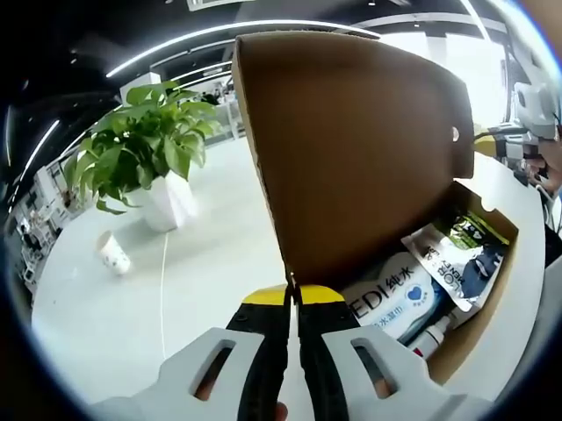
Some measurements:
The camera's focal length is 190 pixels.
Query: From the camera, how far is pixel 224,220 (centimeters)?
Result: 36.4 centimeters
Query: How far away from the viewer does pixel 425,232 sit (centimeters)?
Result: 18.8 centimeters
Query: Assess if pixel 175,117 is at a larger distance from the camera than pixel 203,82. (Y/N)
Result: N
Query: Report the depth value at pixel 191,135. [centimeters]
Result: 32.0 centimeters
